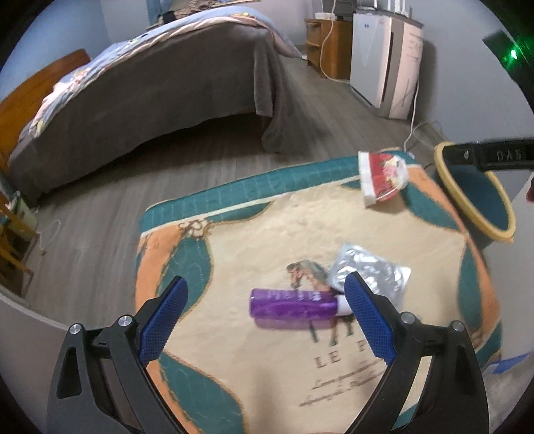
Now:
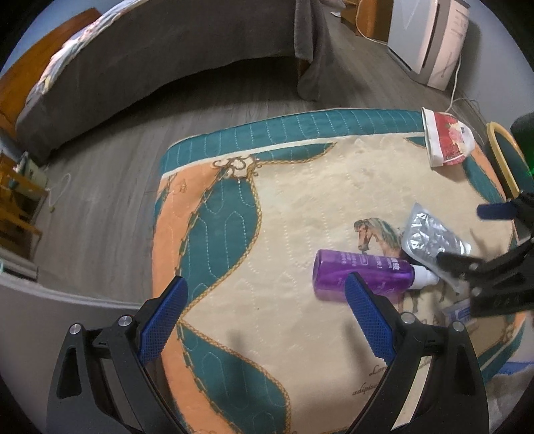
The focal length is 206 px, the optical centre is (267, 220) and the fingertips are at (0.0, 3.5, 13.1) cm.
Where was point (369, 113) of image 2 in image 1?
[306, 168]
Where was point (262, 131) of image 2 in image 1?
[215, 196]
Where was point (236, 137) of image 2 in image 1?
[195, 203]
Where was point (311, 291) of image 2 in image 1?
[252, 320]
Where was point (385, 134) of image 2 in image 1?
[319, 185]
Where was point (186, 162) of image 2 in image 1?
[159, 224]
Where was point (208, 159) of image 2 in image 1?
[174, 222]
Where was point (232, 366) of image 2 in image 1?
[196, 380]
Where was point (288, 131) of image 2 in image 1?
[235, 196]
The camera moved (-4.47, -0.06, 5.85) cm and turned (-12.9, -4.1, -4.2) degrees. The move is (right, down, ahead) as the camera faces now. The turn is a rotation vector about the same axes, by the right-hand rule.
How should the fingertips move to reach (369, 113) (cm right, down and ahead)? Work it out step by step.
In image 1: (306, 168)
Lens distortion: too large to triangulate
Estimated depth: about 22.0 cm
Right of the camera: about 13.5 cm
Down from the camera: about -14.1 cm
From the fingertips = (right, down, depth) - fingertips = (13.5, -14.1, 22.0) - (0.0, 3.5, 13.1) = (13.5, -17.6, 8.9) cm
Between the fingers? no
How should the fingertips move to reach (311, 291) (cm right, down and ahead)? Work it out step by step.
In image 1: (252, 320)
Lens distortion: too large to triangulate
Estimated depth: about 16.6 cm
Right of the camera: about 3.8 cm
Down from the camera: about 6.1 cm
From the fingertips = (right, down, depth) - fingertips = (3.8, 6.1, 16.6) - (0.0, 3.5, 13.1) = (3.8, 2.6, 3.5) cm
Between the fingers? no
